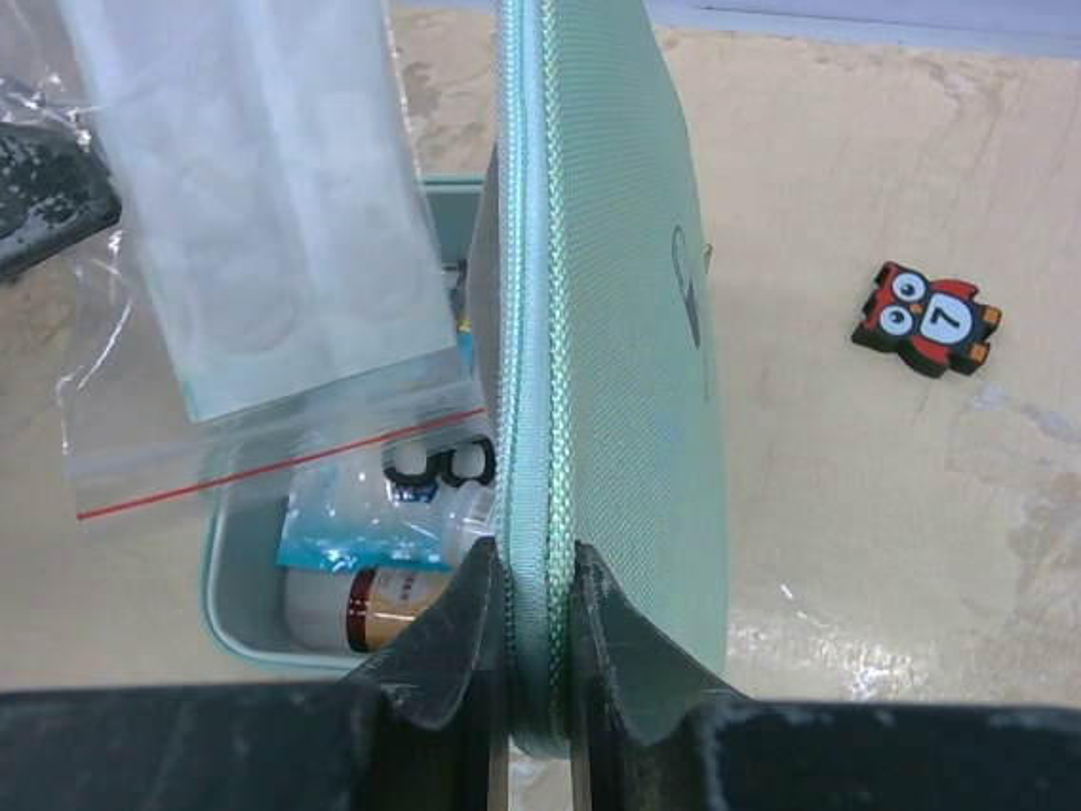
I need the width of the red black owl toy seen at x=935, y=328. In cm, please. 6.7 centimetres.
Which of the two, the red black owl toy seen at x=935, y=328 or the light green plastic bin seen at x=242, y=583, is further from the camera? The red black owl toy.
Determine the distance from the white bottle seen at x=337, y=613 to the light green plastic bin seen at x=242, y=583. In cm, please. 6.1 centimetres.
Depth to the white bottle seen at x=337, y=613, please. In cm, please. 40.5 centimetres.
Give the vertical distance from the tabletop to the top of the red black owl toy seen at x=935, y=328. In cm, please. 1.9 centimetres.
